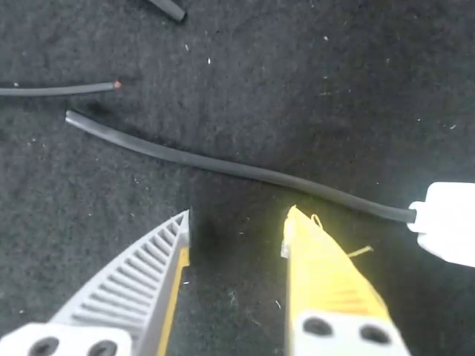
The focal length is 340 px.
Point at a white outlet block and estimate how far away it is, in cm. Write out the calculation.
Pixel: (450, 230)
Endpoints: (440, 182), (440, 258)
Apparent size = 258 - 182 = 76 px
True size ≈ 2.9 cm
Distance = focal length · true size / apparent size = 340 · 2.9 / 76 = 13.0 cm
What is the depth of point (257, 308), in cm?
13.7
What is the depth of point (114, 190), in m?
0.13
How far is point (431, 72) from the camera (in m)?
0.13
